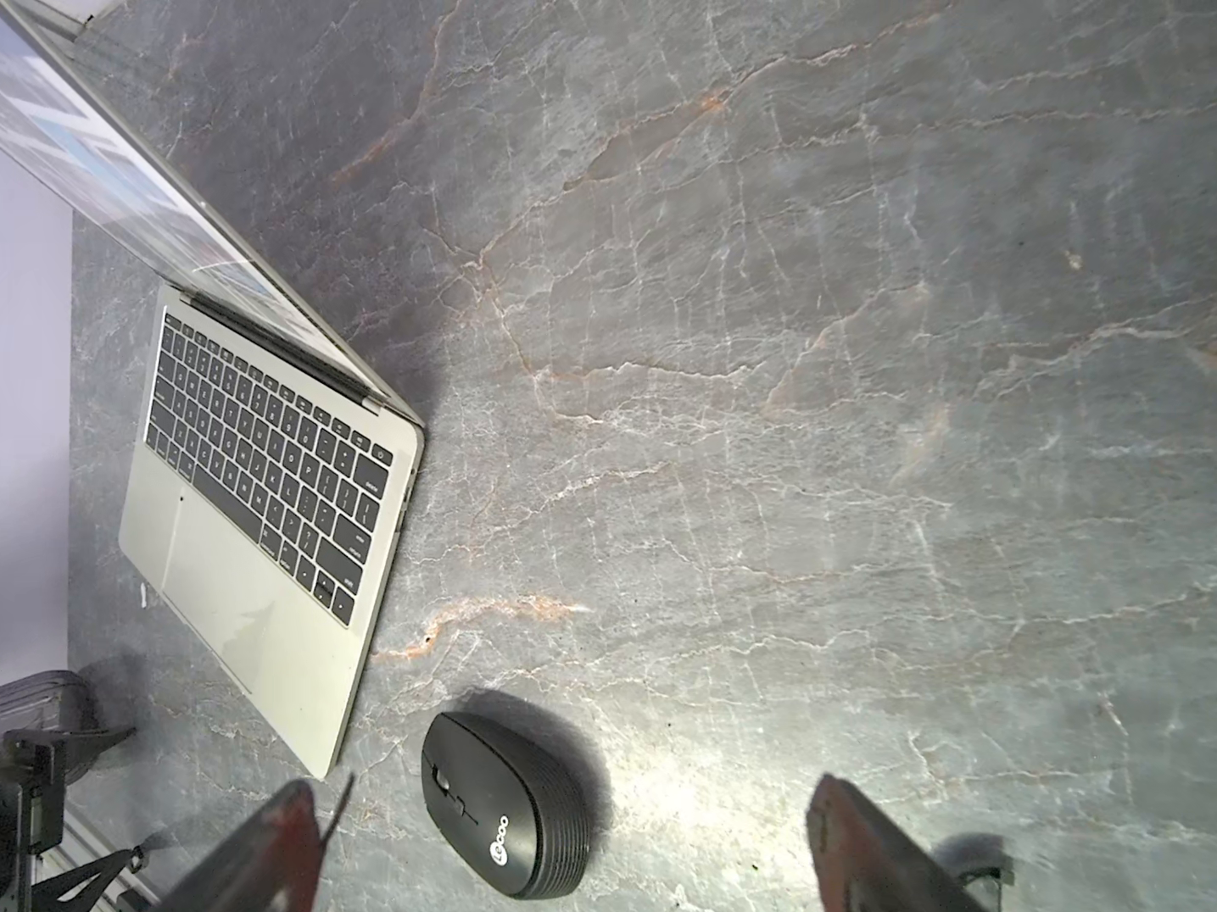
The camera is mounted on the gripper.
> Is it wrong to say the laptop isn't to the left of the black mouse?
Yes.
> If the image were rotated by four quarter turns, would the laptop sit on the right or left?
Left.
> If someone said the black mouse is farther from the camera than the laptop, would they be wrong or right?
Wrong.
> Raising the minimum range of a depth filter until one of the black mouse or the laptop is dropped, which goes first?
The black mouse.
